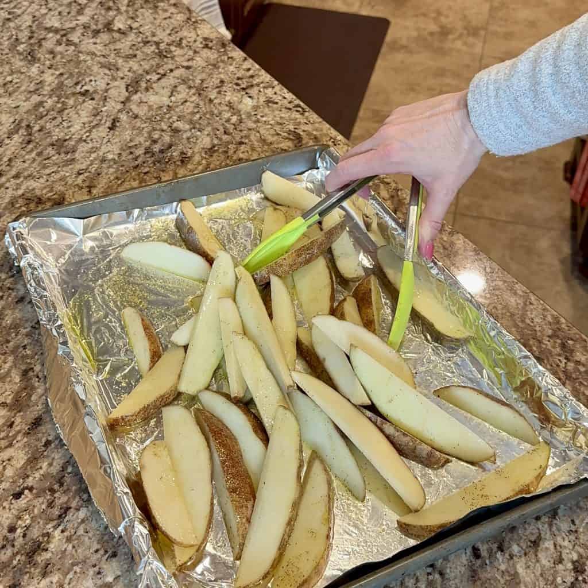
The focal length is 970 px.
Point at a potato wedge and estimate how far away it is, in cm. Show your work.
Pixel: (480, 493)
Opposite edges: (402, 532), (548, 458)
Span in pixels = sqrt((548 - 402)^2 + (532 - 458)^2) = 164 px
Actual span ≈ 10.0 cm
Distance from the camera = focal length * actual span / span in pixels = 970 * 10.0 / 164 = 59.1 cm
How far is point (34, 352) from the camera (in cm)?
65.6
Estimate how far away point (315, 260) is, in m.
0.714
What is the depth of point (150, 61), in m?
0.869
